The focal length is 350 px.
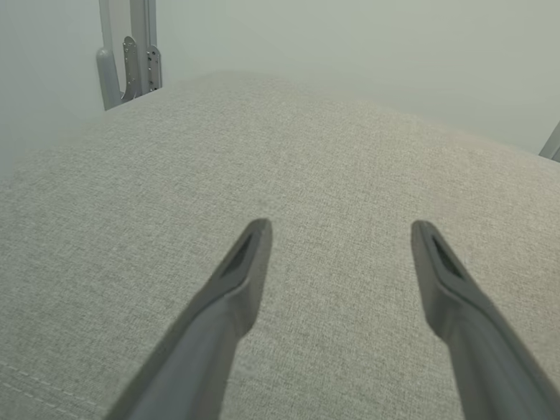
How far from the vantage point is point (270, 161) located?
0.307m

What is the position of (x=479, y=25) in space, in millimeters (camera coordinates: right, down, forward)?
(385, -360, 629)

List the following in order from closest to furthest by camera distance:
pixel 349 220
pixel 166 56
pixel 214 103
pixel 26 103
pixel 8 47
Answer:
pixel 349 220 → pixel 214 103 → pixel 8 47 → pixel 26 103 → pixel 166 56

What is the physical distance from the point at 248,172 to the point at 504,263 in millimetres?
211

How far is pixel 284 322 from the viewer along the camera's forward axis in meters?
0.199

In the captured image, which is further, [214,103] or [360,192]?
[214,103]

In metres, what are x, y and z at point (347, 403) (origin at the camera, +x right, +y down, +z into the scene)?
(0.034, 0.099, 0.173)

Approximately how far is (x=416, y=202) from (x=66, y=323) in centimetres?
25.3

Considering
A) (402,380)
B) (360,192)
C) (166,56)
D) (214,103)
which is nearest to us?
(402,380)

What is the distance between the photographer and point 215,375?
6.9 centimetres

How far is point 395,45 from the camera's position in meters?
0.706

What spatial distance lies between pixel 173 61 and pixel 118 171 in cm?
74.1

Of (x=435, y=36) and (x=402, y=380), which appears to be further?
(x=435, y=36)

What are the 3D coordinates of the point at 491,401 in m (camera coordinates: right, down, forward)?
(0.037, 0.034, 0.055)

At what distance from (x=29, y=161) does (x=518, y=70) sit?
2.599 ft

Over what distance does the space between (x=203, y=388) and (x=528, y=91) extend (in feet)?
2.724

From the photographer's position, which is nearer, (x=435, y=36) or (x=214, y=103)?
(x=214, y=103)

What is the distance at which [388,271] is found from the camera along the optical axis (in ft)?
0.743

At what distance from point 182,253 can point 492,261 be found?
0.219 m

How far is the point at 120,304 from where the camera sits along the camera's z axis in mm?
201

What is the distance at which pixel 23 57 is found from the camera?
65.3cm

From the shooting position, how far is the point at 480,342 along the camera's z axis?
0.208 feet

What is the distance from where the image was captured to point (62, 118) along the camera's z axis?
77.1 centimetres
